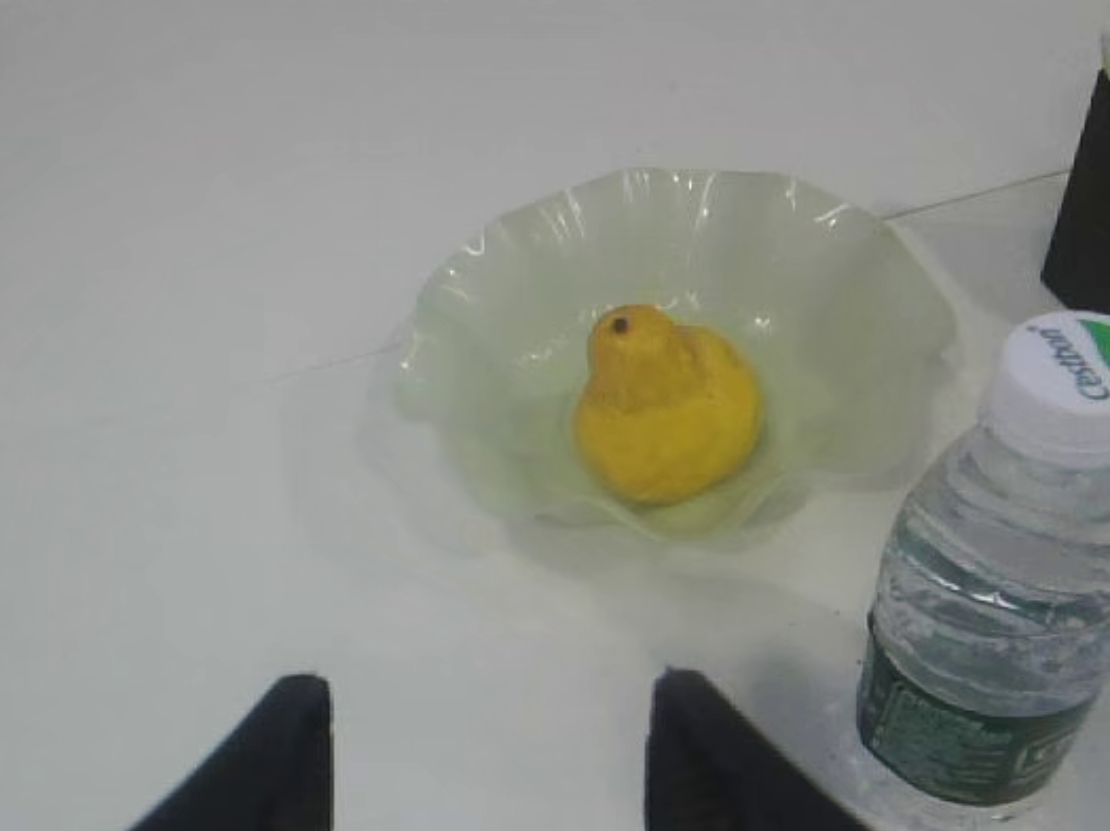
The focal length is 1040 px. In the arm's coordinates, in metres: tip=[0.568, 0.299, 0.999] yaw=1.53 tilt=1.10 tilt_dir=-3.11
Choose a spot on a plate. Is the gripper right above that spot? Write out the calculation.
Plate: pixel (851, 275)
Spot straight below the gripper: below the image
Offset right in the image ≈ 0.133 m
Offset up in the image ≈ 0.307 m
Image right, in the arm's axes = (cos(yaw), sin(yaw)) = (cos(1.53), sin(1.53)) = (0.041, 0.999)
Image up, in the arm's axes = (-sin(yaw), cos(yaw)) = (-0.999, 0.041)
Move = offset right · image right + offset up · image up = 0.133 · (0.041, 0.999) + 0.307 · (-0.999, 0.041) = (-0.301, 0.145) m
New position = tip + move = (0.568, 0.299) + (-0.301, 0.145) = (0.267, 0.444) m
Length of the move = √((-0.301)² + 0.145²) = 0.334 m
Lined up (within 0.02 m)? 0.334 ≥ 0.02, so no
